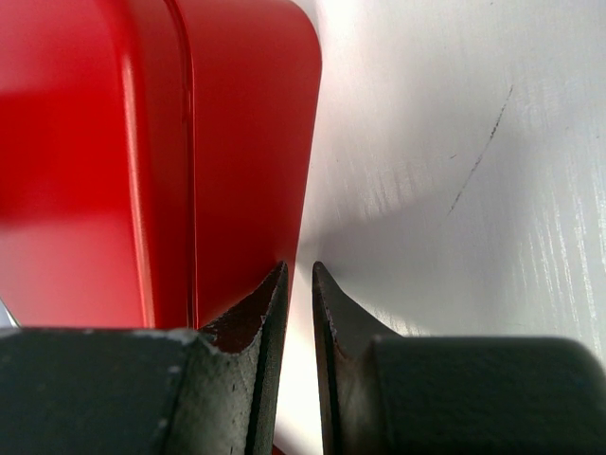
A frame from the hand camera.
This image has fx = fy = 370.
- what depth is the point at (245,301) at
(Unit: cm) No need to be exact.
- Roughly 10 cm from the viewpoint.
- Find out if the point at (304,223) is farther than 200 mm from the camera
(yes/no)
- No
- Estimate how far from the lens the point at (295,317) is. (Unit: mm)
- Somewhere near 170 mm.
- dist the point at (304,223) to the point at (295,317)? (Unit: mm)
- I'd say 47 mm.
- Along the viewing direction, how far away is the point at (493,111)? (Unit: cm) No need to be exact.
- About 10 cm from the camera.
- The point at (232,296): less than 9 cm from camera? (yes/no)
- No
